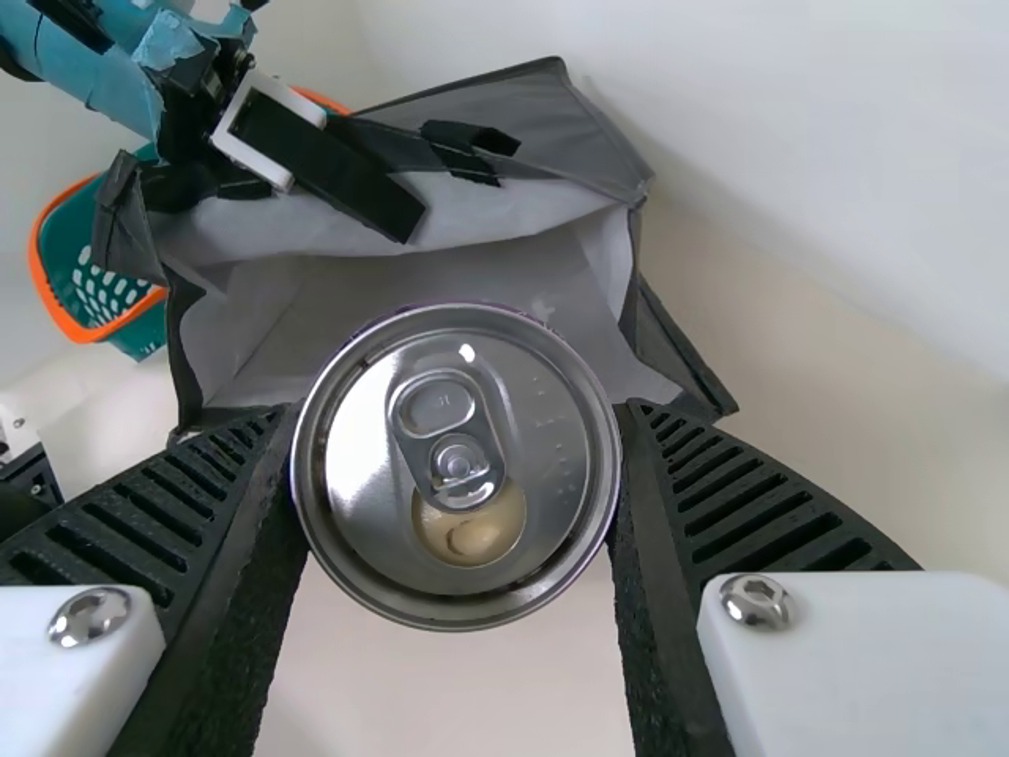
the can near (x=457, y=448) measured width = 5.4 cm.
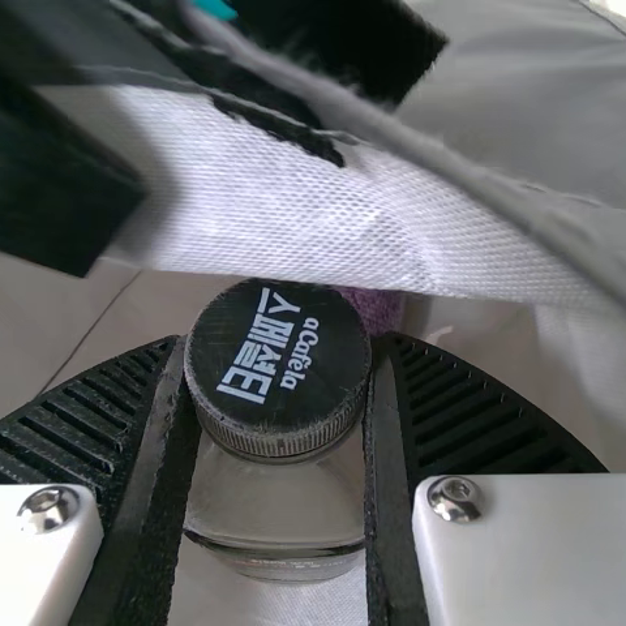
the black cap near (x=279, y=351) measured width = 3.5 cm.
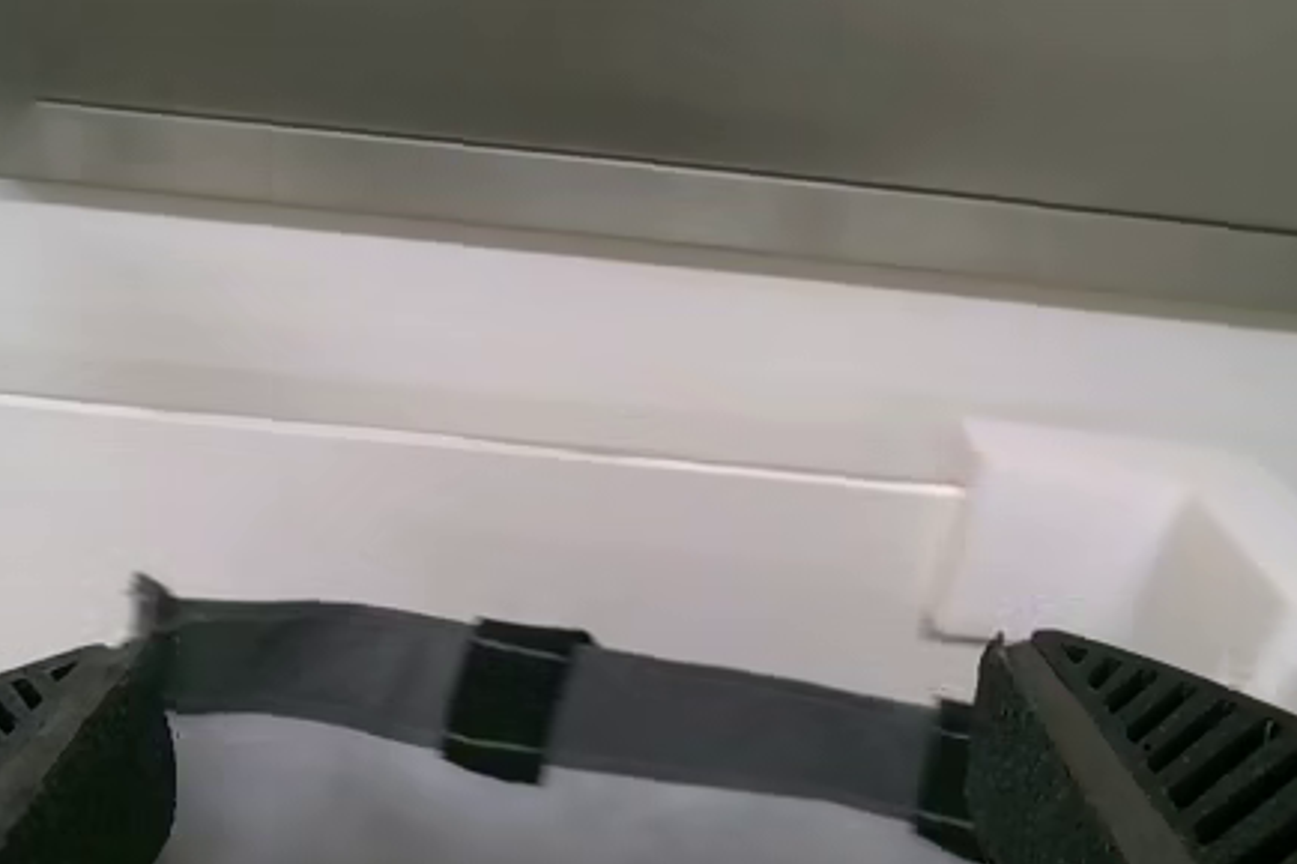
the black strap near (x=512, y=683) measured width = 2.4 cm.
